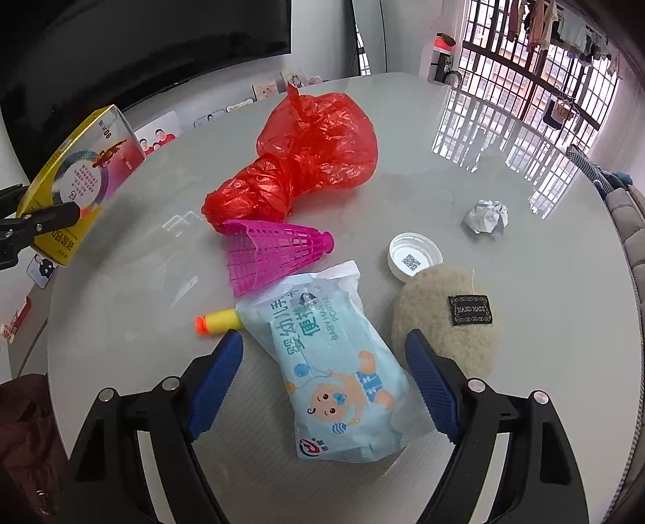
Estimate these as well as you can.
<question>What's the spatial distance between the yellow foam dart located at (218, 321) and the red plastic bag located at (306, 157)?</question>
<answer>Approx. 12.1 cm</answer>
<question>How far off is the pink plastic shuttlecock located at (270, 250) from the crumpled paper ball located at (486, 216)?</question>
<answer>Approx. 17.9 cm</answer>
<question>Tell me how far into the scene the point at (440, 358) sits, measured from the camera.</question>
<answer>Approx. 8.7 cm</answer>
